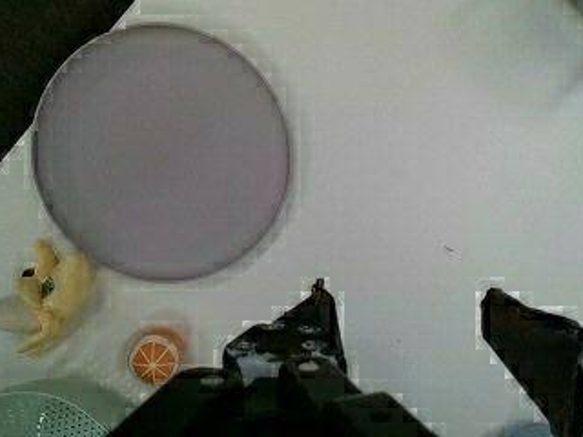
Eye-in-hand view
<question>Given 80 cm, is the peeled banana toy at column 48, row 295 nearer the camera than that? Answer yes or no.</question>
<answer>Yes</answer>
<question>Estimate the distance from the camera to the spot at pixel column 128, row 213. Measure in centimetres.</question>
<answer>50.3 cm</answer>
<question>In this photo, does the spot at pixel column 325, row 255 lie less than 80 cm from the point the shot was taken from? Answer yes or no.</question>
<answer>Yes</answer>
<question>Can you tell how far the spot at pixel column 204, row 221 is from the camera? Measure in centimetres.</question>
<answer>50.9 cm</answer>
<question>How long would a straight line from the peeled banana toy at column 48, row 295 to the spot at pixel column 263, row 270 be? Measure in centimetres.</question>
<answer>19.4 cm</answer>
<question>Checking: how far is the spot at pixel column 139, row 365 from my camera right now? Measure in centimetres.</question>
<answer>51.4 cm</answer>
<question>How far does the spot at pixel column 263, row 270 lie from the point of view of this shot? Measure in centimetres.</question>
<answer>52.2 cm</answer>
